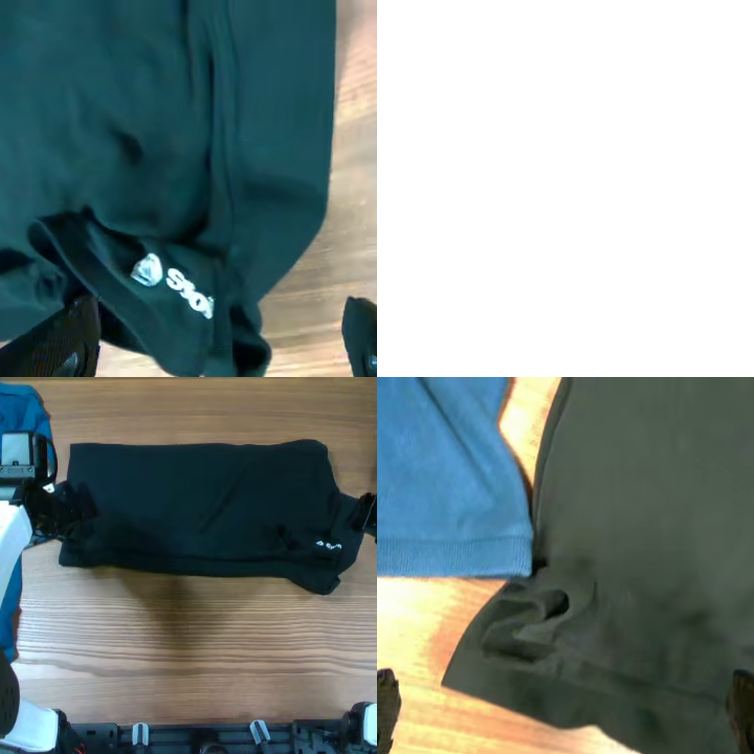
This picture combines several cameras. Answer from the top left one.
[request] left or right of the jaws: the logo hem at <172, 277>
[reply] left
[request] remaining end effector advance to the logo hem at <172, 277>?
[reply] 9.4 cm
